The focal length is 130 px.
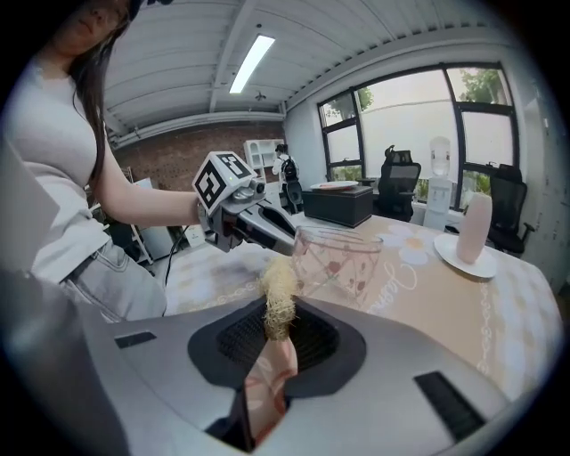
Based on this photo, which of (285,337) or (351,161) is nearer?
(285,337)

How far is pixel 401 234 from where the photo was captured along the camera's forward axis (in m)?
0.27

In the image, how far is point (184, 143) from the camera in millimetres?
2159

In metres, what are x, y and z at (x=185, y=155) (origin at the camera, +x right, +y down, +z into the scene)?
(-2.009, -1.585, 2.243)

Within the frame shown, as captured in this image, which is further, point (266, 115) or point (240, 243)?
point (266, 115)

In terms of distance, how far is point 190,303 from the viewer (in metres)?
0.19

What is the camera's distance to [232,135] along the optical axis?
102.74 inches

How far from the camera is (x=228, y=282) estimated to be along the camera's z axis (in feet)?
0.75

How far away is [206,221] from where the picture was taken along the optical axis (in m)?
0.22

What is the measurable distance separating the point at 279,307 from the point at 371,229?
1.121 feet

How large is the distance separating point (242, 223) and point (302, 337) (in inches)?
5.93

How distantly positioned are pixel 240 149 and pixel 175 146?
1437 mm

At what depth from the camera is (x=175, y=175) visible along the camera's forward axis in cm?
225.3

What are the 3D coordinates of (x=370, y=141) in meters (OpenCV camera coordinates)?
(1.584, -1.599, 1.868)

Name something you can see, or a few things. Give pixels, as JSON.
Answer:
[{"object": "cup", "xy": [337, 259]}]

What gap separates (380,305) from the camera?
136 mm

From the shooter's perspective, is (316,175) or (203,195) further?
(316,175)

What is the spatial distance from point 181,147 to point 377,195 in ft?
12.01
